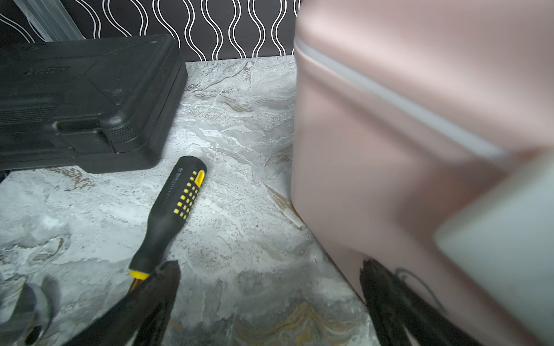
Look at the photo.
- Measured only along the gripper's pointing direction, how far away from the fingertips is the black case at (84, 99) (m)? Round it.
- 0.12 metres
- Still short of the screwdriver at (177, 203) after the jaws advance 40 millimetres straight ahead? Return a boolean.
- true
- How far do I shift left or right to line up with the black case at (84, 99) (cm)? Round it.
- 17 centimetres left
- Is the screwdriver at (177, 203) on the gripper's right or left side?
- left
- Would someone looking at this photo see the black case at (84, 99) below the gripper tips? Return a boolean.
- false
